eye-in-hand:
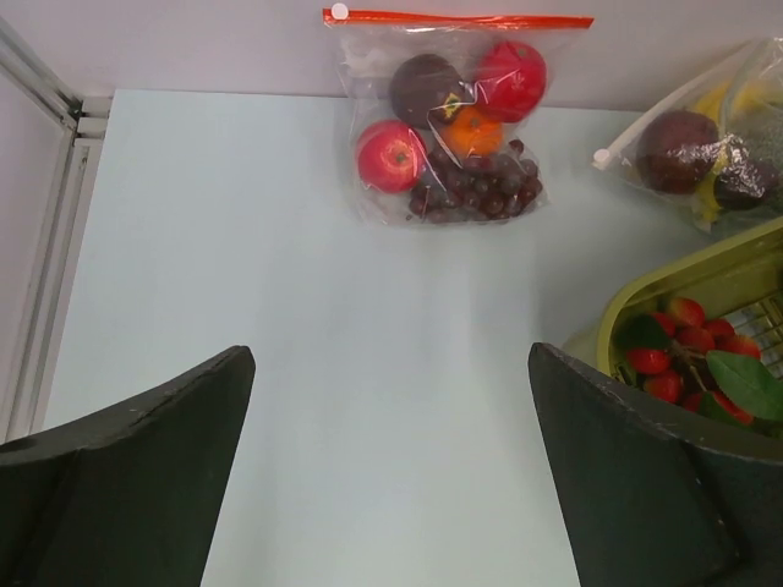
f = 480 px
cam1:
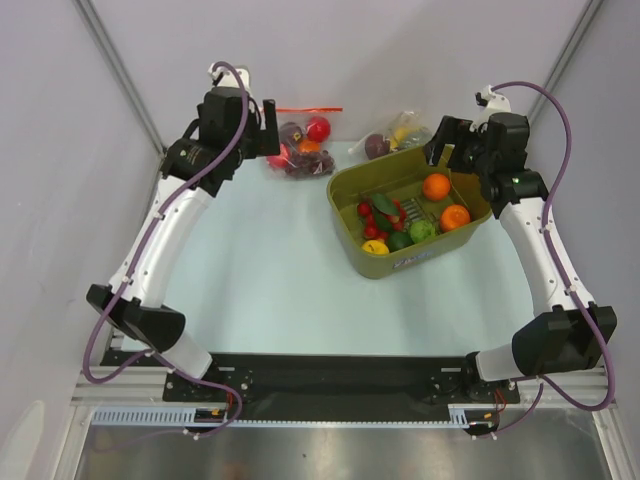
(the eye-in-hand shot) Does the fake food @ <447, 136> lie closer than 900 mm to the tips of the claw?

yep

